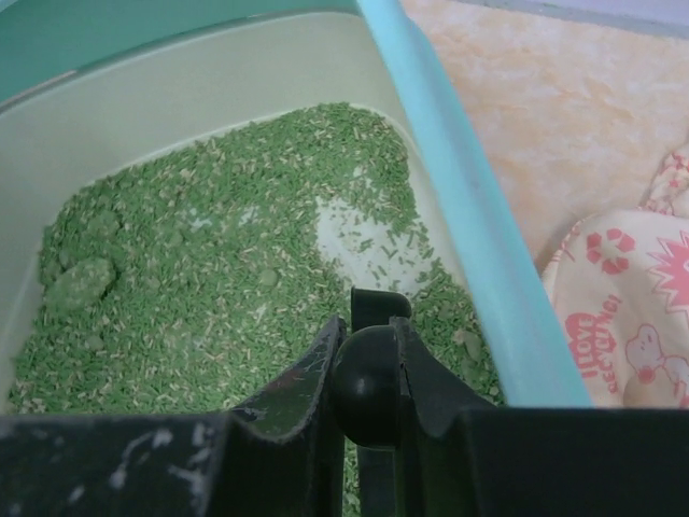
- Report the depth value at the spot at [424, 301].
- 30 centimetres
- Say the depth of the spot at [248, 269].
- 34 centimetres
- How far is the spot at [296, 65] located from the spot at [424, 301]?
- 19 centimetres
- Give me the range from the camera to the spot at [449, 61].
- 38 centimetres
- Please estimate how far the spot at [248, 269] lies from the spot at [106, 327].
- 10 centimetres
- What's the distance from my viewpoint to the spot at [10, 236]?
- 34 centimetres
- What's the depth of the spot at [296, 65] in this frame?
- 33 centimetres
